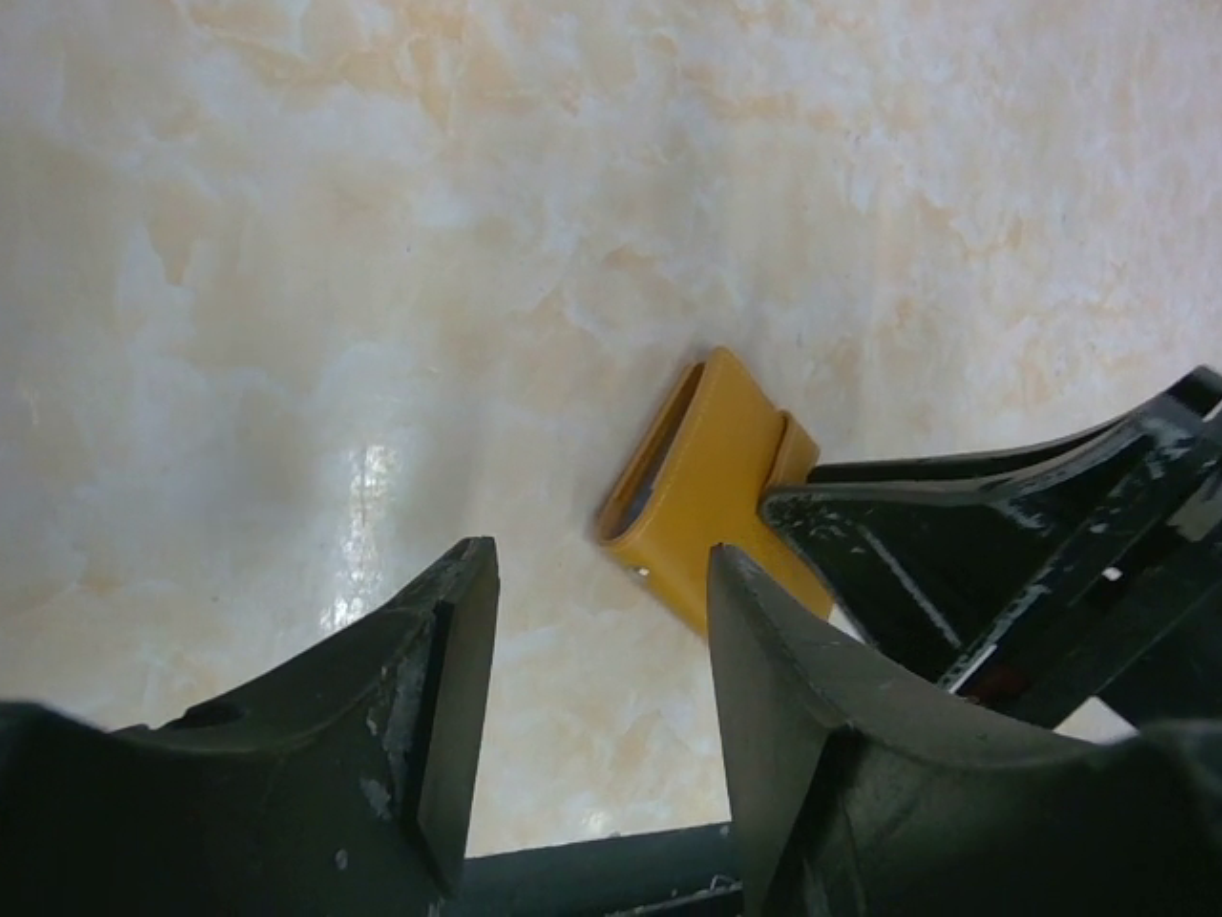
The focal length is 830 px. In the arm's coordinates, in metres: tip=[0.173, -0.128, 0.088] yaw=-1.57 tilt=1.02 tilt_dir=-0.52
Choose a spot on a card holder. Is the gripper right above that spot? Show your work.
Card holder: pixel (726, 447)
Spot straight below the gripper: (399, 526)
Error right in the image ≈ 0.105 m
Error up in the image ≈ 0.019 m
Image right, in the arm's axes = (cos(yaw), sin(yaw)) = (cos(-1.57), sin(-1.57)) = (0.001, -1.000)
Image up, in the arm's axes = (-sin(yaw), cos(yaw)) = (1.000, 0.001)
Move = error right × image right + error up × image up = 0.105 × (0.001, -1.000) + 0.019 × (1.000, 0.001) = (0.019, -0.105) m
New position = tip + move = (0.173, -0.128) + (0.019, -0.105) = (0.192, -0.233) m
Distance to move = √(0.019² + (-0.105)²) = 0.107 m
Lined up (within 0.02 m)? 0.107 ≥ 0.02, so no
